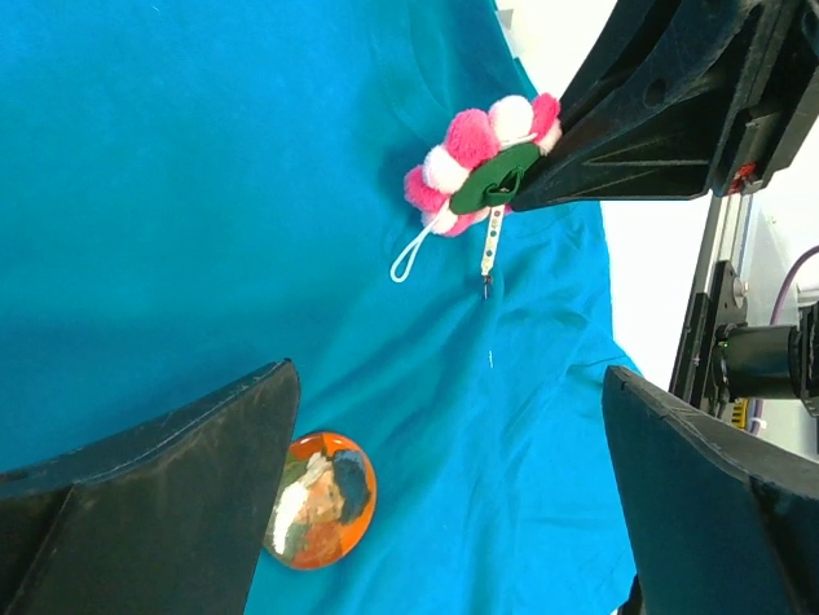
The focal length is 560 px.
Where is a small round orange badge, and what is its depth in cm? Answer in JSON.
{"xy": [324, 505], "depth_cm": 18.4}
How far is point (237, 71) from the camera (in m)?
0.18
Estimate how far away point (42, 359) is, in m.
0.13
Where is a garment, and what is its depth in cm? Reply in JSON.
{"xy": [175, 139], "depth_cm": 16.3}
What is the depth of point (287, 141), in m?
0.19
